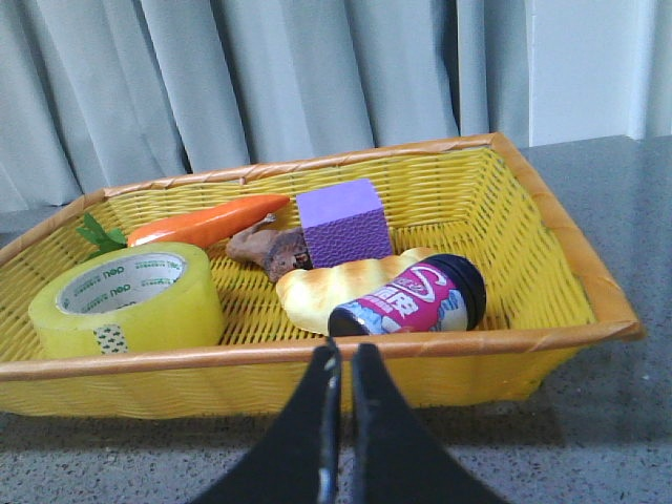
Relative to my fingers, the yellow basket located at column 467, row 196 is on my right.
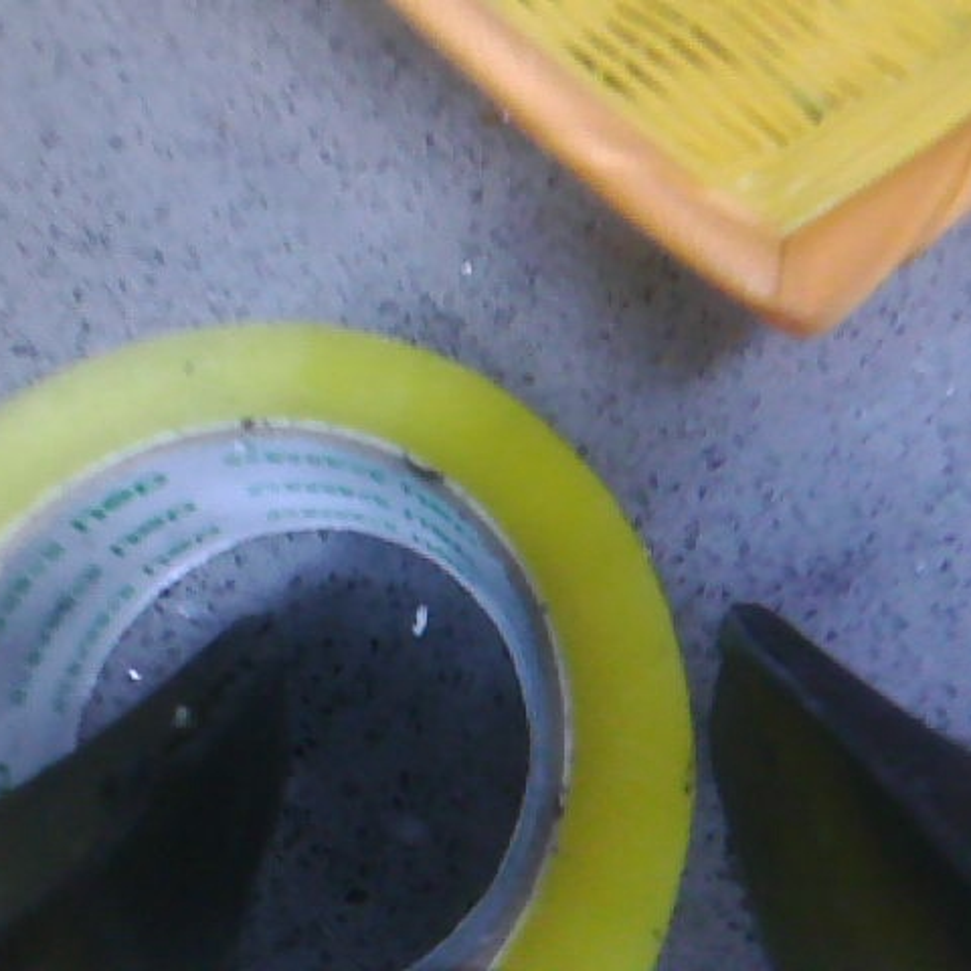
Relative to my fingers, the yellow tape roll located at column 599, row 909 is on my right.
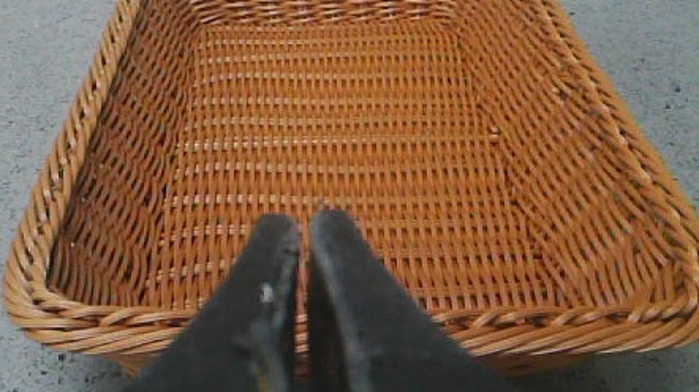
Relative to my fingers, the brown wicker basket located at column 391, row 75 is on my right.
